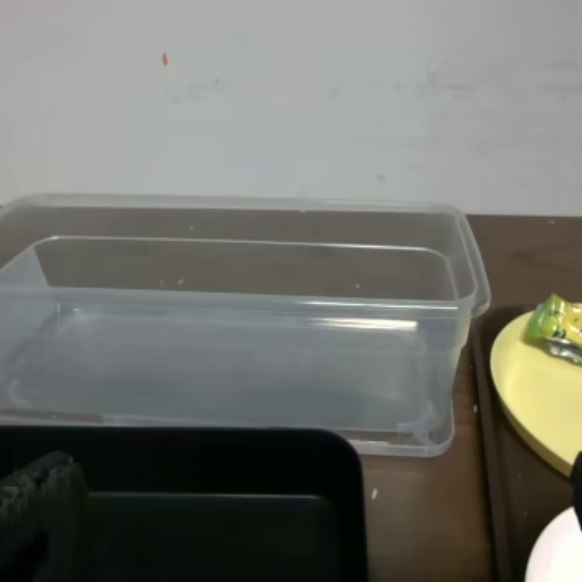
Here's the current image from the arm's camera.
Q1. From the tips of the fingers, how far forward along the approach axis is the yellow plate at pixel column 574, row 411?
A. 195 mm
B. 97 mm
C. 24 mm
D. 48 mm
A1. A. 195 mm

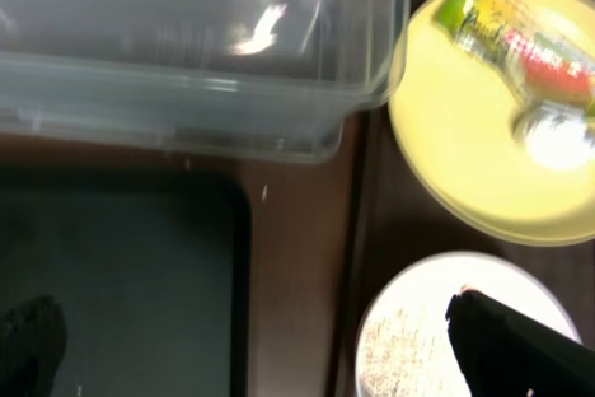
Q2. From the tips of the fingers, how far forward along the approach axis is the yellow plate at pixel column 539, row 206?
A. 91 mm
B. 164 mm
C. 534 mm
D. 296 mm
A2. B. 164 mm

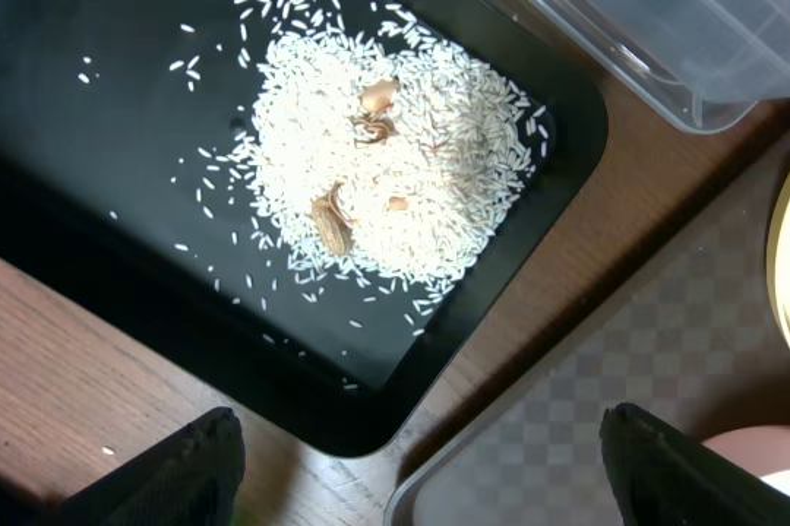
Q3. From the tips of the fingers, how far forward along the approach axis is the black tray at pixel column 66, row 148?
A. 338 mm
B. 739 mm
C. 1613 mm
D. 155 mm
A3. D. 155 mm

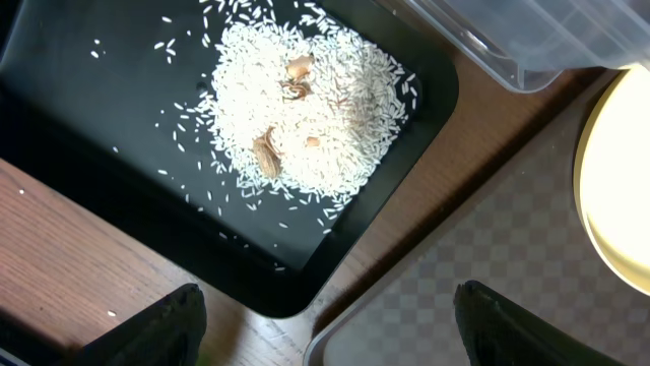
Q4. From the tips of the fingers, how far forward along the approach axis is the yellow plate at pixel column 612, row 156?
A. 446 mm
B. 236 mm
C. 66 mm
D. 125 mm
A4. D. 125 mm

